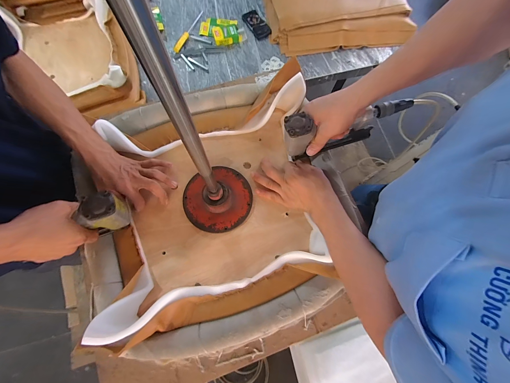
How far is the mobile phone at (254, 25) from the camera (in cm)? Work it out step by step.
Edge pixels: (247, 12), (266, 38)
Actual size across the line of sight ~ 15.4 cm
Size in the image = sqrt((266 - 247)**2 + (38 - 12)**2) = 32 px
Focal length ~ 230 px
Distance = focal length * actual size / size in the image = 230 * 15.4 / 32 = 110.7 cm
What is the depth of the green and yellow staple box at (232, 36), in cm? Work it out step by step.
Edge pixels: (211, 36), (244, 34)
Actual size across the line of sight ~ 15.2 cm
Size in the image = sqrt((244 - 211)**2 + (36 - 34)**2) = 33 px
Distance = focal length * actual size / size in the image = 230 * 15.2 / 33 = 105.9 cm
